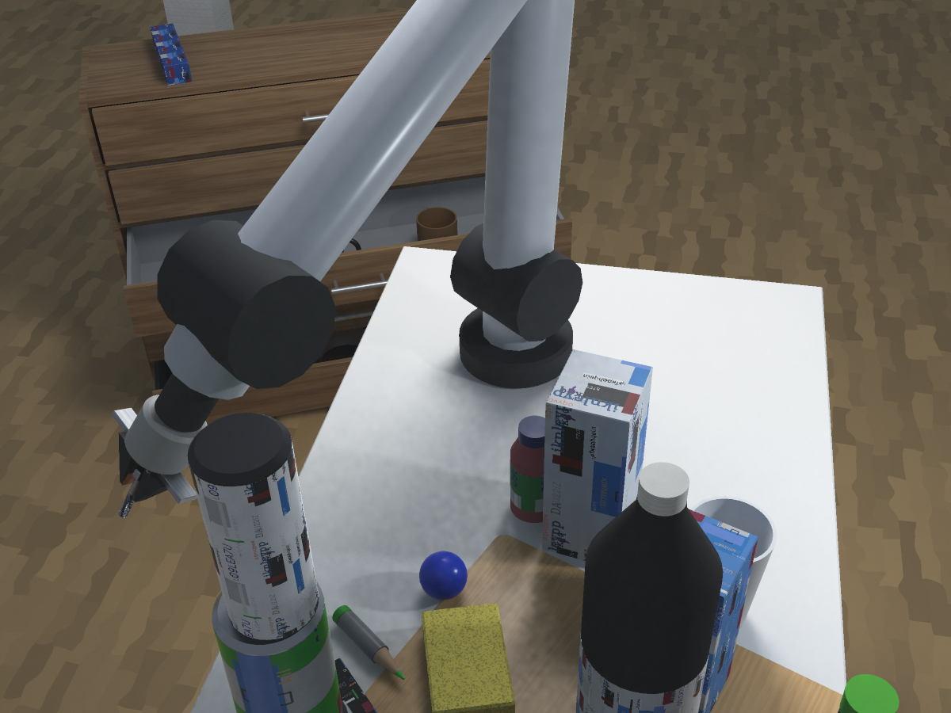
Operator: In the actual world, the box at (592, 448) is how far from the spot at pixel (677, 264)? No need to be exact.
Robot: 1.8 metres
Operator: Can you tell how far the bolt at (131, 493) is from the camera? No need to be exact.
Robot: 1.0 metres
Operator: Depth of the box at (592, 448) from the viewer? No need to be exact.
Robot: 0.9 metres
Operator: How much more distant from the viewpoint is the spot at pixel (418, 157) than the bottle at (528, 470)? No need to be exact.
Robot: 1.2 metres
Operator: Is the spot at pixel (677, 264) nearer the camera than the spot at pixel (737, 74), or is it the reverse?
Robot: the spot at pixel (677, 264)
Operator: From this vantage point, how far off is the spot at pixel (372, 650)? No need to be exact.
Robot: 0.9 metres
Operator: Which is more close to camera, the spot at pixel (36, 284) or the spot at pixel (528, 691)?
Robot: the spot at pixel (528, 691)
